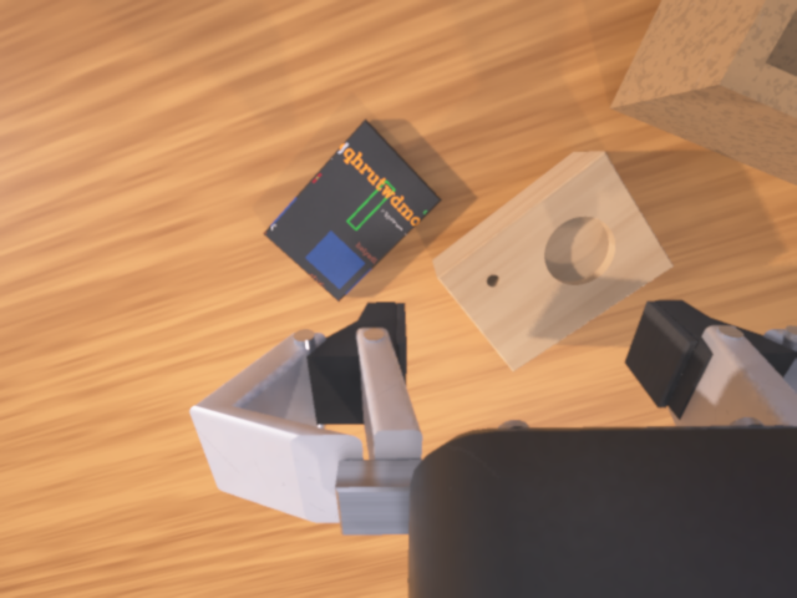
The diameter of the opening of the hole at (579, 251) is 0.022 m.
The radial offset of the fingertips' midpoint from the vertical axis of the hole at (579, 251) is 0.029 m.
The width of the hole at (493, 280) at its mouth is 0.004 m.
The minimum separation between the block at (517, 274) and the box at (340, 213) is 0.014 m.
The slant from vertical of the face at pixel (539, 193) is 1°.
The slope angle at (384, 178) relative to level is 0°.
